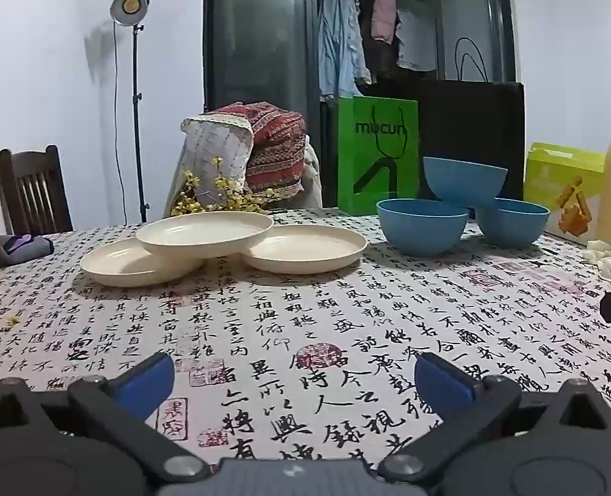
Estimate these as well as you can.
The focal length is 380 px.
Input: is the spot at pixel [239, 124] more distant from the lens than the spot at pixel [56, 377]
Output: yes
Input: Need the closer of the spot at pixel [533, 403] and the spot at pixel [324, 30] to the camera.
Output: the spot at pixel [533, 403]
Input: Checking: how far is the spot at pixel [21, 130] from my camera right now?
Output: 36.3 inches
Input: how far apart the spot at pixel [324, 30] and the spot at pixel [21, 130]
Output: 100.2 inches
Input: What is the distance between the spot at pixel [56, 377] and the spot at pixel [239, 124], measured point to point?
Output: 44.9 inches
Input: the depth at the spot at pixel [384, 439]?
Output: 8.8 inches
